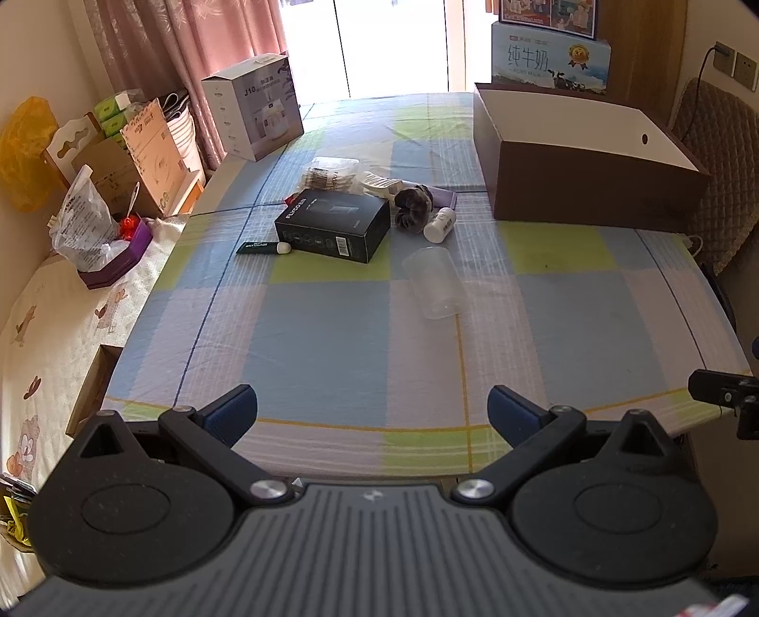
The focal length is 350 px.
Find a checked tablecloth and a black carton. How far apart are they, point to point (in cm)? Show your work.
Checked tablecloth: pixel (332, 342), depth ≈ 35.7 cm
Black carton: pixel (335, 226), depth ≈ 41.0 cm
Offset in the image plane ≈ 13.1 cm
Depth offset = 41.0 - 35.7 = 5.3 cm
Straight-line distance = √(offset in the image plane² + depth offset²) = √(13.1² + 5.3²) = 14.1 cm
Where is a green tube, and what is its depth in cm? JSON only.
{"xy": [263, 247], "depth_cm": 45.5}
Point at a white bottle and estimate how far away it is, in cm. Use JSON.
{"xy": [440, 224], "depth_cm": 41.9}
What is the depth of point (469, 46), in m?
1.45
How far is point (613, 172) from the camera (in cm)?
35.1
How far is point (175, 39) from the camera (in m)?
1.15
